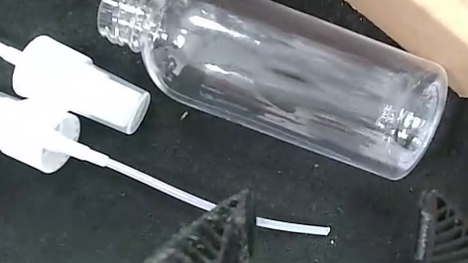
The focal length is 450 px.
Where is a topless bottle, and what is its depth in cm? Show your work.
Location: (286, 74)
Edge pixels: (99, 4), (436, 131)
Size in pixels = √((436 − 99)² + (131 − 4)²) = 360 px
Actual size ≈ 11.3 cm
Depth = focal length × actual size ÷ size in pixels = 450 × 11.3 ÷ 360 = 14.1 cm
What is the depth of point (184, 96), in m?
0.147
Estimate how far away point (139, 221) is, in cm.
17.5
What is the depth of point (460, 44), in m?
0.120
